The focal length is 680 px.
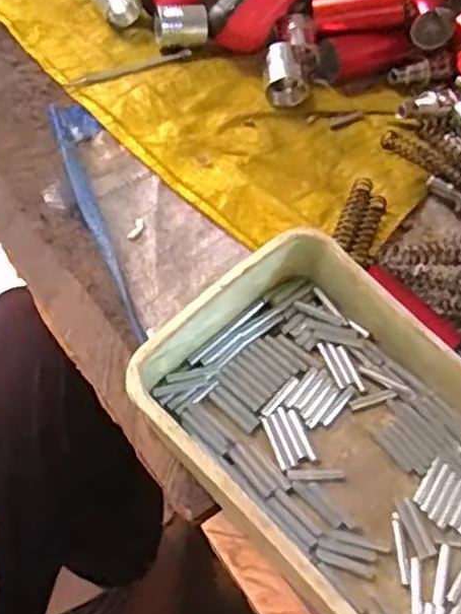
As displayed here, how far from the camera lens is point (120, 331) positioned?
0.367 m

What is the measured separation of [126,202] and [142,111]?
6.9 centimetres

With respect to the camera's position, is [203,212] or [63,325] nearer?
[63,325]

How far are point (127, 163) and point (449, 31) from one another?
0.247 m

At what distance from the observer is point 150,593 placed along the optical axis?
2.617ft

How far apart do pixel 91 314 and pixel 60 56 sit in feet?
0.643

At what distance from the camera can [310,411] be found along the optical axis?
357 millimetres

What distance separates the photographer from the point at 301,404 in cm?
35.8

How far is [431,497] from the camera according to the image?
1.148ft

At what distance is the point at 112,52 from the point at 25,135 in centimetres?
9.5

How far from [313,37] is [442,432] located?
0.283 meters

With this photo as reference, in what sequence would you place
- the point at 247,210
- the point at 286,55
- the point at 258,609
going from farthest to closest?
the point at 286,55
the point at 247,210
the point at 258,609

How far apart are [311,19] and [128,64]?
0.435ft

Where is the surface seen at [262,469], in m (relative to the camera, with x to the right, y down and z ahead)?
(0.015, 0.079, 0.338)

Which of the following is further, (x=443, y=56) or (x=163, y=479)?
(x=443, y=56)

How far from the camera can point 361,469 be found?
34.7 centimetres

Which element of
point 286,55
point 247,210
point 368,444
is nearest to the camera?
point 368,444

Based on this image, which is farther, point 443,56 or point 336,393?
point 443,56

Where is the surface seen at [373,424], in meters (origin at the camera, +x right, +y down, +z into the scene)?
(0.074, 0.060, 0.358)

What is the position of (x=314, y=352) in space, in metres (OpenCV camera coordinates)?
(0.045, 0.025, 0.374)

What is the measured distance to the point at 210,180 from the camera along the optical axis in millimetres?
417

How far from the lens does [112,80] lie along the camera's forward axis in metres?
0.444

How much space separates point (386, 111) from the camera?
1.552 ft
